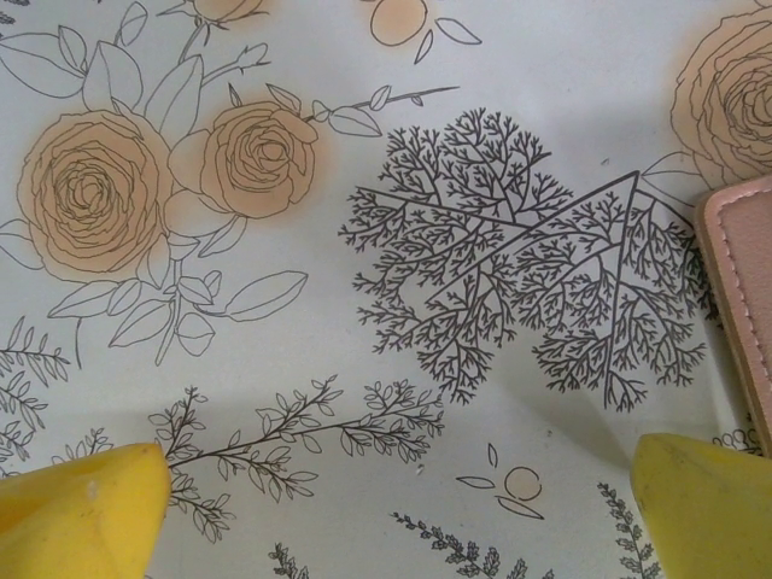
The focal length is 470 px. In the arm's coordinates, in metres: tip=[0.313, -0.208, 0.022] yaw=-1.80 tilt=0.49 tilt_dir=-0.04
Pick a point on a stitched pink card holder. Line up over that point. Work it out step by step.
Stitched pink card holder: pixel (732, 220)
Where the gripper would land: (402, 450)
Error right in the picture ≈ 0.064 m
Error up in the picture ≈ 0.046 m
Picture right, in the arm's axes = (cos(yaw), sin(yaw)) = (cos(-1.80), sin(-1.80)) = (-0.227, -0.974)
Picture up, in the arm's axes = (-sin(yaw), cos(yaw)) = (0.974, -0.227)
Move = error right · picture right + error up · picture up = 0.064 · (-0.227, -0.974) + 0.046 · (0.974, -0.227) = (0.030, -0.073) m
Goal = tip + move = (0.313, -0.208) + (0.030, -0.073) = (0.343, -0.281) m
Length of the move = √(0.030² + (-0.073)²) = 0.079 m
Lined up before moving (within 0.02 m)? 0.079 ≥ 0.02, so no
